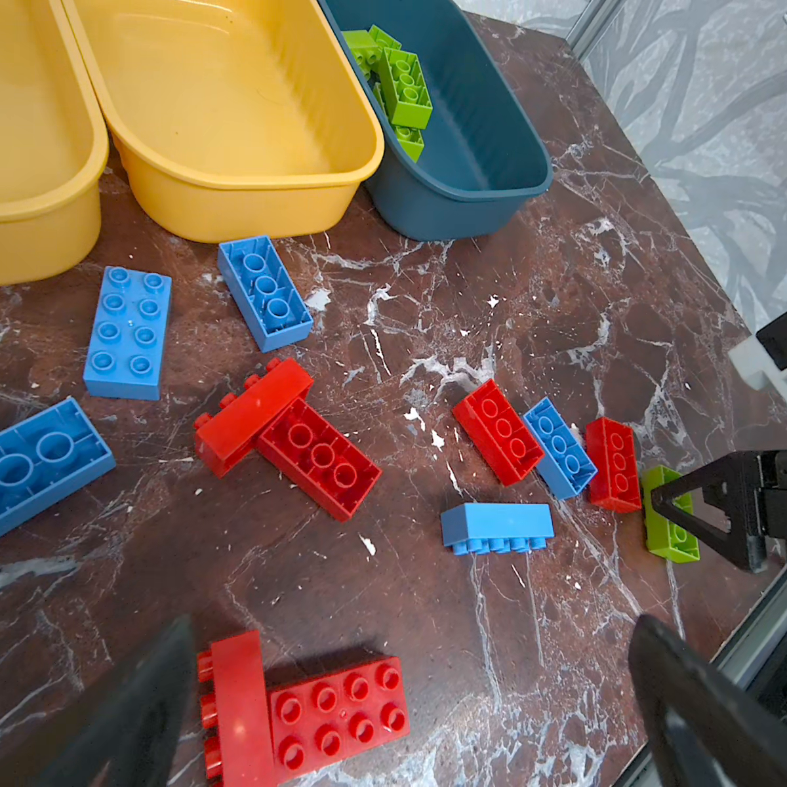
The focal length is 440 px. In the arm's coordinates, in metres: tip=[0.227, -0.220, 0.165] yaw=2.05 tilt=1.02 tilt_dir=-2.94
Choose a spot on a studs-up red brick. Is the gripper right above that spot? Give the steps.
Studs-up red brick: pixel (337, 713)
Going straight down, the gripper lands at: (275, 648)
Offset right in the image ≈ 0.029 m
Offset up in the image ≈ -0.025 m
Image right, in the arm's axes = (cos(yaw), sin(yaw)) = (cos(2.05), sin(2.05)) = (-0.461, 0.887)
Image up, in the arm's axes = (-sin(yaw), cos(yaw)) = (-0.887, -0.461)
Move = offset right × image right + offset up × image up = 0.029 × (-0.461, 0.887) + (-0.025) × (-0.887, -0.461) = (0.009, 0.037) m
New position = tip + move = (0.227, -0.220) + (0.009, 0.037) = (0.236, -0.183) m
Length of the move = √(0.009² + 0.037²) = 0.038 m
Lined up (within 0.02 m)? 0.038 ≥ 0.02, so no
